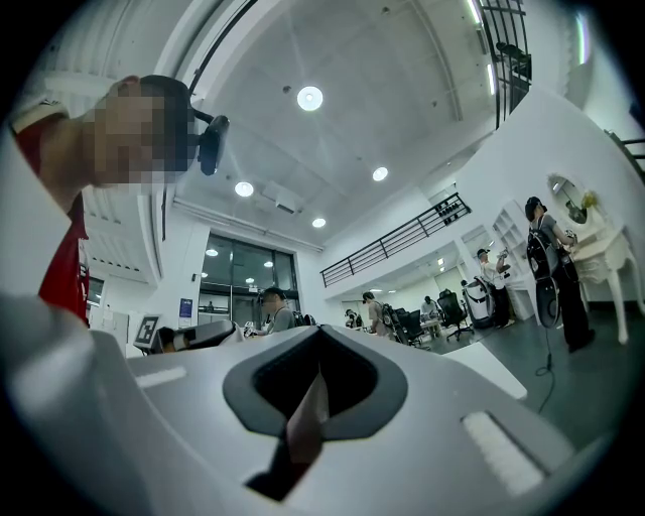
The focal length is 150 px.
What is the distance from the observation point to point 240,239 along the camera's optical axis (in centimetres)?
510.4

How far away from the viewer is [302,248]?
6.889 metres

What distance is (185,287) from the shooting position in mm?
3091

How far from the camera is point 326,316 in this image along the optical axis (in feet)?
19.744

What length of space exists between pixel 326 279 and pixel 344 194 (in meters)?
3.785

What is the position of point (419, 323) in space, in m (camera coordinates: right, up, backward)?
(2.259, -1.608, -3.007)

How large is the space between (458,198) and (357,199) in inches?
152.06

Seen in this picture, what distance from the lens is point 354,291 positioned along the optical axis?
613.4 cm

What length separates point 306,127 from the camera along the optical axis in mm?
3655

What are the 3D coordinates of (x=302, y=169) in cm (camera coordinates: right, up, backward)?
(-64.7, 285.8, -483.6)

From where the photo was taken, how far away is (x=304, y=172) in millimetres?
4939

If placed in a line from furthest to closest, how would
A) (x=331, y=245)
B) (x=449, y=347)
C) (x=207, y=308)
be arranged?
(x=331, y=245)
(x=207, y=308)
(x=449, y=347)

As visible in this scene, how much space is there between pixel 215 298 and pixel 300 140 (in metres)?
5.290

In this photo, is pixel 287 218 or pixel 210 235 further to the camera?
pixel 287 218

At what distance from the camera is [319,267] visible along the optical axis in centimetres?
711.3

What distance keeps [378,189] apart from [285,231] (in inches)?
165.14

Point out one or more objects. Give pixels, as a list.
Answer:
- tablecloth [301,418]

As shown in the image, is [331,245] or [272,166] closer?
[272,166]
